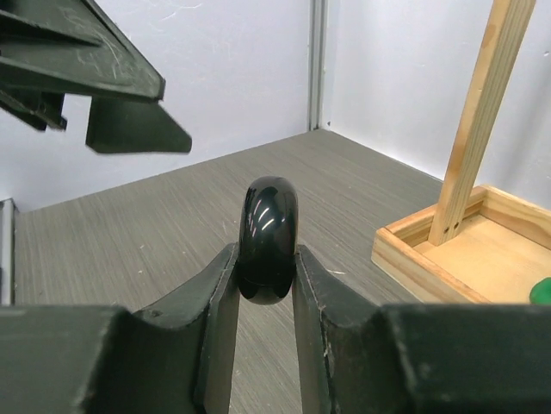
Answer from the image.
The distance from the camera to the surface at (120, 183) is 28 inches.
Looking through the camera, the surface at (489, 244) is about 19 inches away.
The surface at (302, 53) is farther from the camera than the surface at (413, 270) by 17 inches.
Seen from the camera, the surface at (362, 241) lies at a depth of 20 inches.
